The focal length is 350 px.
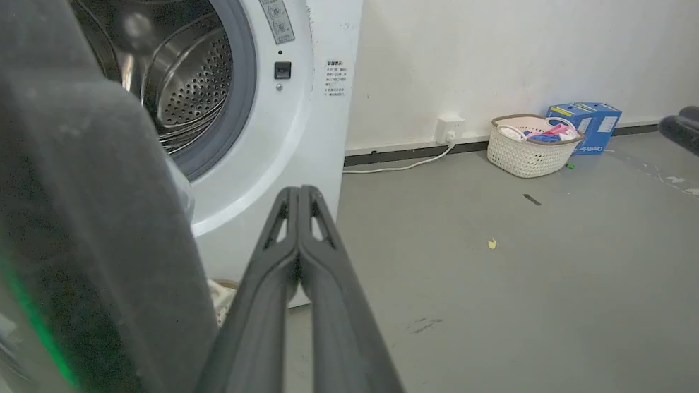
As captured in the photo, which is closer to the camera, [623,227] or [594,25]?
[623,227]

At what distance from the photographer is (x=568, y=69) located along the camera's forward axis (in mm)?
1355

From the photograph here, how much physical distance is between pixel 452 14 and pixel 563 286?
2.666 feet

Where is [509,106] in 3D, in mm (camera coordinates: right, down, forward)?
(602, -343, 1359)

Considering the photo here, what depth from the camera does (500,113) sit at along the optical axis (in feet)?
4.48

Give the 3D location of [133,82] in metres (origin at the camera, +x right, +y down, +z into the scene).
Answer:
(-0.436, -0.231, 0.639)

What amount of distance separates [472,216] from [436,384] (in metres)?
0.55

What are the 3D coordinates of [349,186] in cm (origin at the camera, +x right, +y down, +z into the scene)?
(-0.4, -3.0, 111.3)

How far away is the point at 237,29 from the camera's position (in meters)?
0.38

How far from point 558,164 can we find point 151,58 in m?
1.33

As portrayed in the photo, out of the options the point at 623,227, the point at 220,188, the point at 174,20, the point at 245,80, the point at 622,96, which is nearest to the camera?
the point at 245,80

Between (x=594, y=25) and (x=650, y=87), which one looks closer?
(x=594, y=25)

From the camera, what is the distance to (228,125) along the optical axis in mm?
438

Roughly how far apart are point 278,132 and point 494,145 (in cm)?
105.9

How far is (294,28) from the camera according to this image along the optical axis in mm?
407

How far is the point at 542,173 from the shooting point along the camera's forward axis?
1.30 metres

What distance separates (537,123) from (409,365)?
42.70 inches

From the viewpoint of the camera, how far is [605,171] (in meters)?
1.38

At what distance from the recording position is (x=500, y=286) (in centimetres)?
84.2

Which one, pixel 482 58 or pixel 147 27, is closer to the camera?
pixel 147 27

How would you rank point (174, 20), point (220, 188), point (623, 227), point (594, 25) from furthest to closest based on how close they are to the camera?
point (594, 25) > point (623, 227) > point (174, 20) > point (220, 188)

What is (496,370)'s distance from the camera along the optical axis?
26.21 inches

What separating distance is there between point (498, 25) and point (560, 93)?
0.46 m
